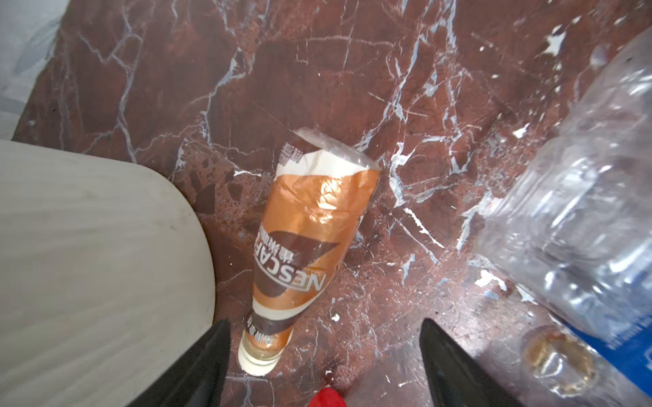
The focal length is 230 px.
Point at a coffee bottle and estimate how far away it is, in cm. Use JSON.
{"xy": [310, 226], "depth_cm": 11.8}
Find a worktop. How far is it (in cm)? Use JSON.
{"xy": [352, 88], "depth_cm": 16.8}
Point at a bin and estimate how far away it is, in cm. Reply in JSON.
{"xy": [88, 247], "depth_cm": 12.5}
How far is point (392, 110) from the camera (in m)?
0.161
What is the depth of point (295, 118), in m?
0.182
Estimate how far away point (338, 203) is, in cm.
11.6
